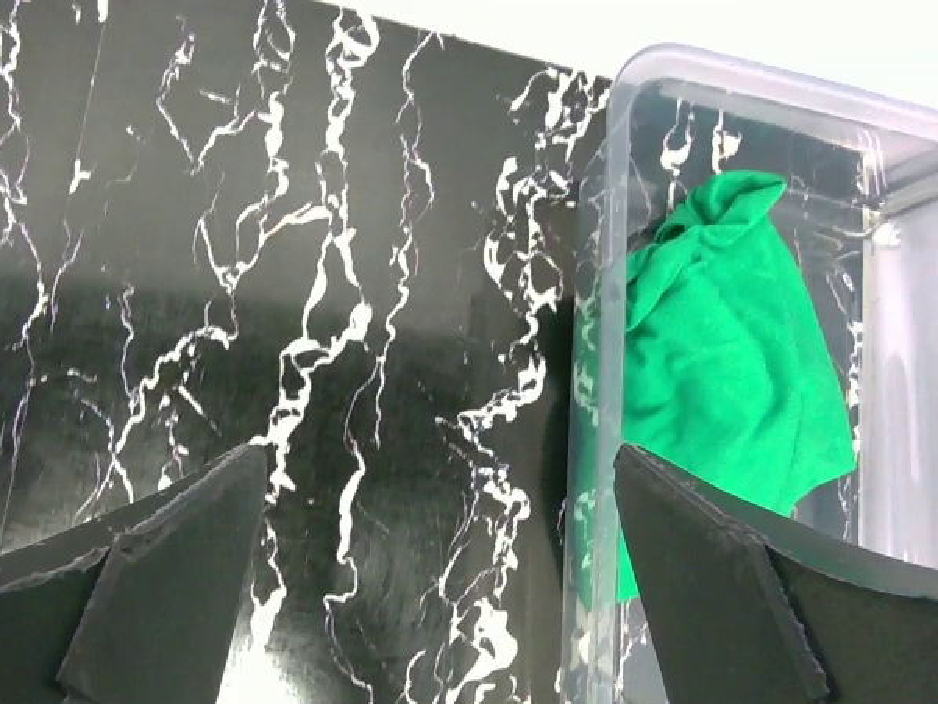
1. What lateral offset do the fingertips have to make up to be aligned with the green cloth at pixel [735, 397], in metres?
right: 0.155
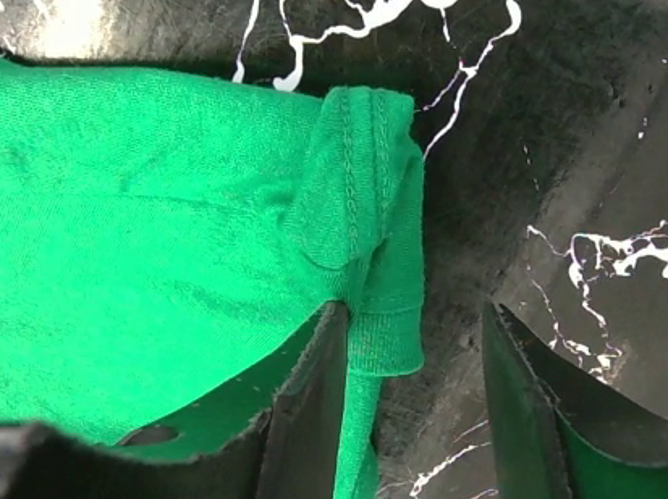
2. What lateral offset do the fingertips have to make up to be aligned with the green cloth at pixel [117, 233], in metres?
left: 0.075
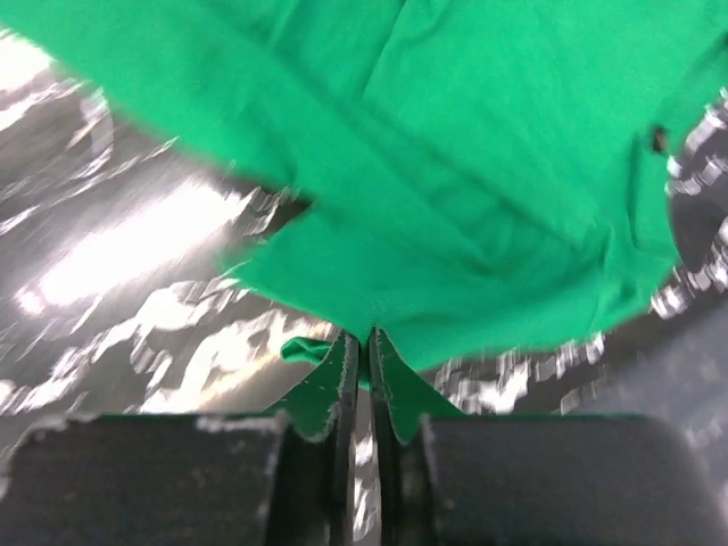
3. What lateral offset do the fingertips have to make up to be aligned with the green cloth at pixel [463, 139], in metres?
right: 0.058
